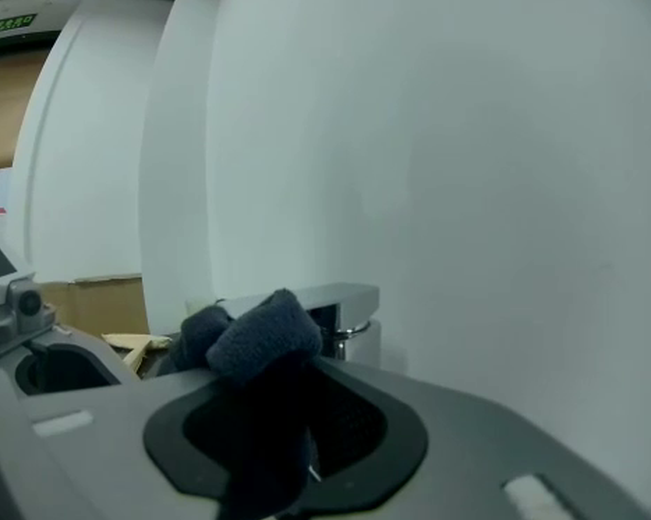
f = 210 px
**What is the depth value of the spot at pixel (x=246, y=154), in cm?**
Its depth is about 35.6 cm.

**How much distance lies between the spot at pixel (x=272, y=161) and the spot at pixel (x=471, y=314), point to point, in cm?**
approx 30.5 cm

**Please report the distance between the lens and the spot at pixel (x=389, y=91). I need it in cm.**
Estimated at 15.7 cm.

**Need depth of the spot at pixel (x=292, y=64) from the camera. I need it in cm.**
It's roughly 23.8 cm from the lens.

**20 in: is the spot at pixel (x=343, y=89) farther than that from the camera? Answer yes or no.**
No

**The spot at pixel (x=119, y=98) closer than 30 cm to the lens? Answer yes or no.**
No

